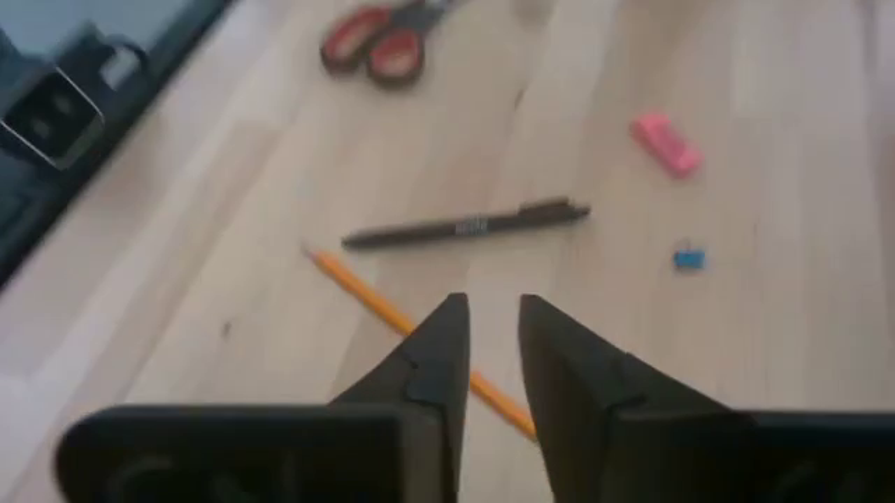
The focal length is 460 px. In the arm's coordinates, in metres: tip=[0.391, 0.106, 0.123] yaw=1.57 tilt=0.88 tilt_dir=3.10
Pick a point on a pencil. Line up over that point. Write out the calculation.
Pencil: pixel (513, 412)
Going straight down, the gripper lands at: (454, 417)
Gap right in the image ≈ 0.028 m
Gap up in the image ≈ 0.003 m
Image right, in the arm's axes = (cos(yaw), sin(yaw)) = (cos(1.57), sin(1.57)) = (0.001, 1.000)
Image up, in the arm's axes = (-sin(yaw), cos(yaw)) = (-1.000, 0.001)
Move = gap right · image right + gap up · image up = 0.028 · (0.001, 1.000) + 0.003 · (-1.000, 0.001) = (-0.003, 0.028) m
Target = tip + move = (0.391, 0.106) + (-0.003, 0.028) = (0.388, 0.134) m
Distance to move = √((-0.003)² + 0.028²) = 0.028 m
Already lined up (within 0.02 m)? 0.028 ≥ 0.02, so no
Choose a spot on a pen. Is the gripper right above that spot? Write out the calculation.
Pen: pixel (551, 211)
Going straight down, the gripper lands at: (454, 417)
Gap right in the image ≈ 0.056 m
Gap up in the image ≈ 0.113 m
Image right, in the arm's axes = (cos(yaw), sin(yaw)) = (cos(1.57), sin(1.57)) = (0.001, 1.000)
Image up, in the arm's axes = (-sin(yaw), cos(yaw)) = (-1.000, 0.001)
Move = gap right · image right + gap up · image up = 0.056 · (0.001, 1.000) + 0.113 · (-1.000, 0.001) = (-0.113, 0.056) m
Target = tip + move = (0.391, 0.106) + (-0.113, 0.056) = (0.278, 0.162) m
Distance to move = √((-0.113)² + 0.056²) = 0.126 m
Lined up (within 0.02 m)? 0.126 ≥ 0.02, so no
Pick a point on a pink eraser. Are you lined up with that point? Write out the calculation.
Pink eraser: pixel (653, 132)
Going straight down, the gripper lands at: (454, 417)
Gap right in the image ≈ 0.131 m
Gap up in the image ≈ 0.178 m
Image right, in the arm's axes = (cos(yaw), sin(yaw)) = (cos(1.57), sin(1.57)) = (0.001, 1.000)
Image up, in the arm's axes = (-sin(yaw), cos(yaw)) = (-1.000, 0.001)
Move = gap right · image right + gap up · image up = 0.131 · (0.001, 1.000) + 0.178 · (-1.000, 0.001) = (-0.178, 0.131) m
Target = tip + move = (0.391, 0.106) + (-0.178, 0.131) = (0.213, 0.237) m
Distance to move = √((-0.178)² + 0.131²) = 0.221 m
Lined up (within 0.02 m)? 0.221 ≥ 0.02, so no
